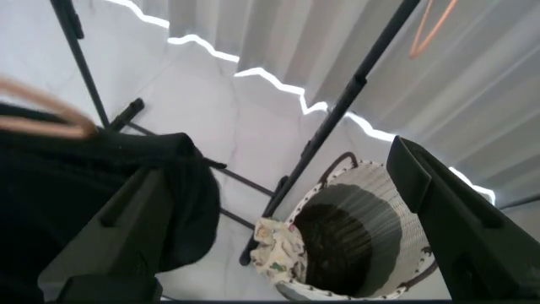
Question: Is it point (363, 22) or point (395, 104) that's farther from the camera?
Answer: point (395, 104)

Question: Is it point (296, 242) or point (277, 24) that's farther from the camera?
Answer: point (277, 24)

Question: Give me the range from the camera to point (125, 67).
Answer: 51.0 inches

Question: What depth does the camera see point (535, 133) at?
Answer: 46.5 inches

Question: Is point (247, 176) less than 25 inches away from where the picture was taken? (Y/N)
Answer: N

